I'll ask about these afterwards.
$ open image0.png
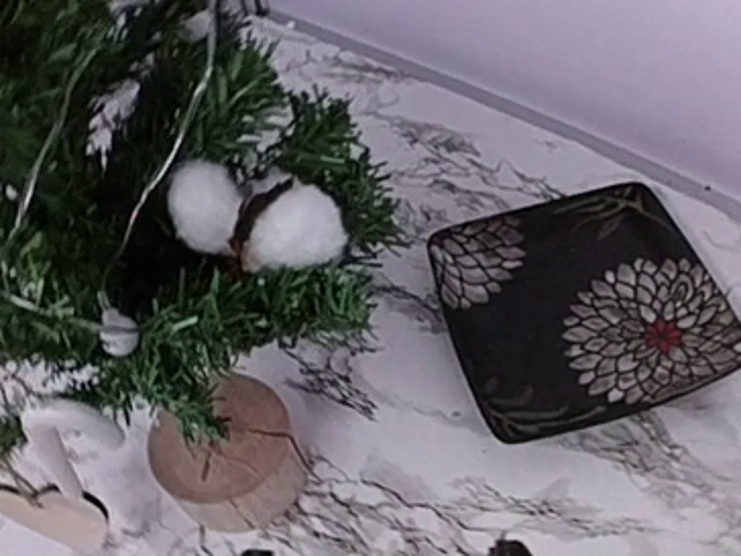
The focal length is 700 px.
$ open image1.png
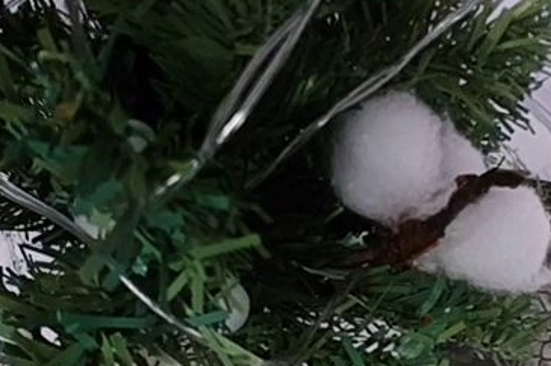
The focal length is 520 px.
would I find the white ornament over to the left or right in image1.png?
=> Right.
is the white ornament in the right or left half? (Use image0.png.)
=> Left.
